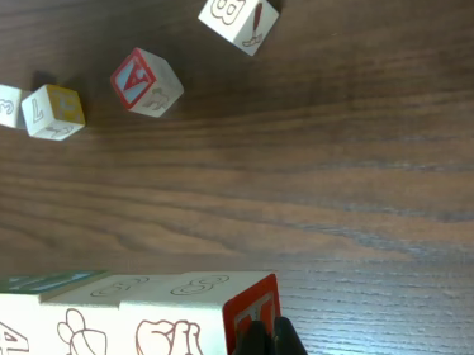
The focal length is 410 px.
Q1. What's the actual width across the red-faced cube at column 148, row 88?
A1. 4.0 centimetres

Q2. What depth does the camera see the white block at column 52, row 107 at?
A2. 29.9 centimetres

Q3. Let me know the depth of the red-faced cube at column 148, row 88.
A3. 25.9 centimetres

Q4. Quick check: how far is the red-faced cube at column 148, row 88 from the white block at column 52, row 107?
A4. 9.1 centimetres

